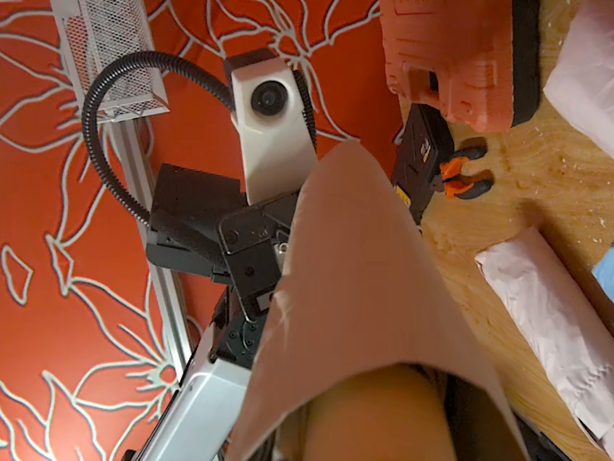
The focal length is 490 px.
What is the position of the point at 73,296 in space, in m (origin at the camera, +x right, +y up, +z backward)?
(-0.349, -0.094, -0.807)

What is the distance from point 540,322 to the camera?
36.8 centimetres

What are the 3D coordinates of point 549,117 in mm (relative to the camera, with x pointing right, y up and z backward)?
(200, 86, -372)

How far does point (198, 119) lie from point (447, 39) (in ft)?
1.561

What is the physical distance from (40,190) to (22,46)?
0.192 metres

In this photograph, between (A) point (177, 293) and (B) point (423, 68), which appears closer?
(B) point (423, 68)

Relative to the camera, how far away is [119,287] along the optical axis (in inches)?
31.92

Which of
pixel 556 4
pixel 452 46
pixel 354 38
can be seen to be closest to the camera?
pixel 556 4

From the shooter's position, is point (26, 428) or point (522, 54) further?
point (26, 428)

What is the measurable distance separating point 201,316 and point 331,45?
1.520 feet

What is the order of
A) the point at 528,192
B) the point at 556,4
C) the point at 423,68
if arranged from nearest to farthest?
the point at 556,4, the point at 528,192, the point at 423,68

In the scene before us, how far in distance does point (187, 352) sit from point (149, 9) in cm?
49.6

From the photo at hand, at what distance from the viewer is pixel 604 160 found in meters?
0.319

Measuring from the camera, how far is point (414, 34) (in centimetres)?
48.9

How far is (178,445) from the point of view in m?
0.451

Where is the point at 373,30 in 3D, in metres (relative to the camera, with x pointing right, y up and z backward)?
(0.116, 0.311, -0.796)

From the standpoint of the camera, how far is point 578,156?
34.8 cm

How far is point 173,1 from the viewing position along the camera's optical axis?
2.523 ft

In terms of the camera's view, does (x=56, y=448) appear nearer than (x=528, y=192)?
No

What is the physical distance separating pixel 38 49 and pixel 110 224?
0.253 m

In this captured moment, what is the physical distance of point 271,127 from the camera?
0.291 metres

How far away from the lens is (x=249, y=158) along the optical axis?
0.301m

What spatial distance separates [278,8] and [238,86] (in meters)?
0.560
